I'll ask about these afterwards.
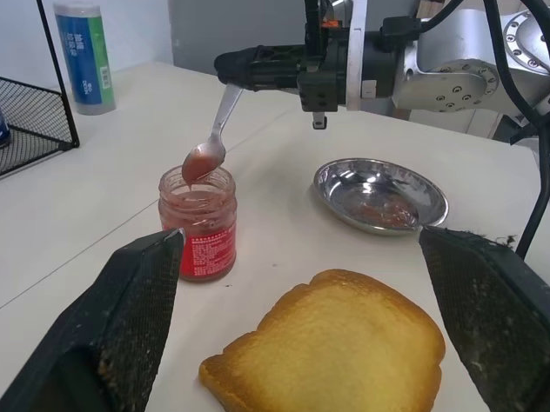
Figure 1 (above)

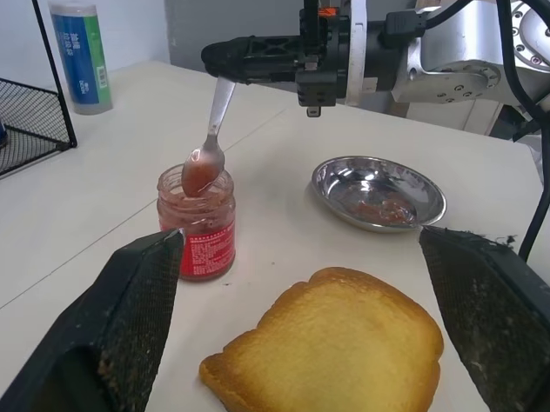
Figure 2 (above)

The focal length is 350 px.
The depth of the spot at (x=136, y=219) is 32.1 centimeters.
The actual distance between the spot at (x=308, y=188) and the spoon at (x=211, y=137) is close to 16.6 centimeters.
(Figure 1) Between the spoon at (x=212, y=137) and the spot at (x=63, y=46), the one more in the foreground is the spoon at (x=212, y=137).
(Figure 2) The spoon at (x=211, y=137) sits 24.4 centimeters from the camera.
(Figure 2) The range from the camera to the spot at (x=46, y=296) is 24.4 centimeters.
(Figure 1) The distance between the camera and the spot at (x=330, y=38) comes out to 24.1 centimeters.
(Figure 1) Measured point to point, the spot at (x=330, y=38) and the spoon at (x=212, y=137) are 10.9 centimeters apart.
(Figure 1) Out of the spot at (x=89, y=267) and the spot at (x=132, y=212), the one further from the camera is the spot at (x=132, y=212).
